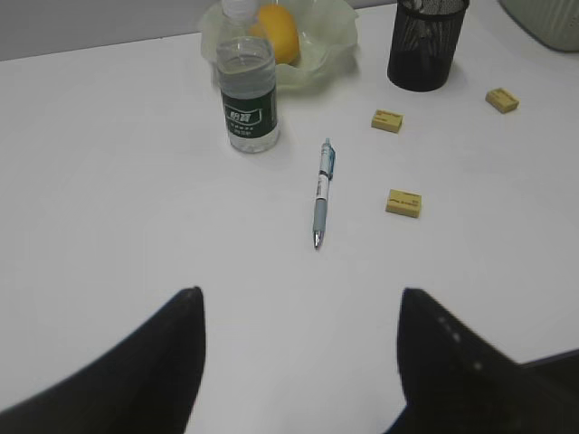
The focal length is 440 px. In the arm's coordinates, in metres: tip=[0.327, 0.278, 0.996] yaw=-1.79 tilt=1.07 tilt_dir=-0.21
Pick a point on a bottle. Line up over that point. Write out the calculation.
Bottle: at (246, 59)
Spot straight below the gripper: below the picture
Offset right in the picture ~ -0.048 m
Offset up in the picture ~ 0.321 m
Picture right, in the arm's axes = (cos(yaw), sin(yaw)) = (cos(-1.79), sin(-1.79)) = (-0.217, -0.976)
Picture up, in the arm's axes = (-sin(yaw), cos(yaw)) = (0.976, -0.217)
Move = offset right * picture right + offset up * picture up = -0.048 * (-0.217, -0.976) + 0.321 * (0.976, -0.217) = (0.324, -0.023) m
Target = tip + move = (0.327, 0.278) + (0.324, -0.023) = (0.651, 0.255) m
Distance to move = sqrt(0.324**2 + (-0.023)**2) = 0.325 m
Already lined up (within 0.02 m)? 0.325 >= 0.02, so no
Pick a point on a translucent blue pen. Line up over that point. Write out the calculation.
Translucent blue pen: at (328, 154)
Spot straight below the gripper: below the picture
Offset right in the picture ~ 0.034 m
Offset up in the picture ~ 0.307 m
Picture right, in the arm's axes = (cos(yaw), sin(yaw)) = (cos(-1.79), sin(-1.79)) = (-0.217, -0.976)
Picture up, in the arm's axes = (-sin(yaw), cos(yaw)) = (0.976, -0.217)
Move = offset right * picture right + offset up * picture up = 0.034 * (-0.217, -0.976) + 0.307 * (0.976, -0.217) = (0.292, -0.100) m
Target = tip + move = (0.327, 0.278) + (0.292, -0.100) = (0.619, 0.178) m
Distance to move = sqrt(0.292**2 + (-0.100)**2) = 0.309 m
Already lined up (within 0.02 m)? 0.309 >= 0.02, so no
